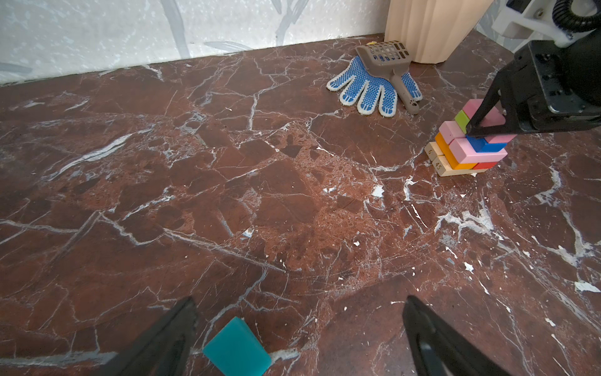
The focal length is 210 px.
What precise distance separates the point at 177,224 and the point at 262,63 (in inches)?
12.80

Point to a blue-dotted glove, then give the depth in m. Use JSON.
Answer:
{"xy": [367, 88], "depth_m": 0.390}

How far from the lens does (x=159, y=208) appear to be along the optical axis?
0.245 meters

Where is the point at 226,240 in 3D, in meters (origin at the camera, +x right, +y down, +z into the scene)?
(-0.080, 0.055, 0.231)

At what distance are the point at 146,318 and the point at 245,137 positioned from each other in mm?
225

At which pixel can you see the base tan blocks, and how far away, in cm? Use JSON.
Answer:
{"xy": [437, 160], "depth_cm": 30.2}

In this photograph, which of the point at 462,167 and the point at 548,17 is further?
the point at 462,167

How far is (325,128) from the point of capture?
335mm

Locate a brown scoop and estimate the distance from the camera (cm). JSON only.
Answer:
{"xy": [387, 59], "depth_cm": 40.6}

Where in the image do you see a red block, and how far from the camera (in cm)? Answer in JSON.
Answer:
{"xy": [486, 165], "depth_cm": 28.9}

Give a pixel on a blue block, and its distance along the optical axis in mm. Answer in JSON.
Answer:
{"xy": [486, 145], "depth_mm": 260}

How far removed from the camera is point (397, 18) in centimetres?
43.4

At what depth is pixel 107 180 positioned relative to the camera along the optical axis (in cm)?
25.8

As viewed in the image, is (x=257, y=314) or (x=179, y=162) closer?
(x=257, y=314)

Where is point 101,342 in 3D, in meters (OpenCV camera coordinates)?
(-0.169, 0.124, 0.179)

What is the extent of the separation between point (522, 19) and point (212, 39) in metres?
0.479

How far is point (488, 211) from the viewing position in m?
0.278

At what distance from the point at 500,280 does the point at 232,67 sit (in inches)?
19.45

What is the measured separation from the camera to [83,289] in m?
0.198

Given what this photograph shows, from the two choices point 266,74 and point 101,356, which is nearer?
point 101,356

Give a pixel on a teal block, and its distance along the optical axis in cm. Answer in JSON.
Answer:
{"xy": [237, 349], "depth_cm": 16.2}

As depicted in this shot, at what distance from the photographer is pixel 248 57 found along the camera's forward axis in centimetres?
42.2

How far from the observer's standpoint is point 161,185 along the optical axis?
260mm
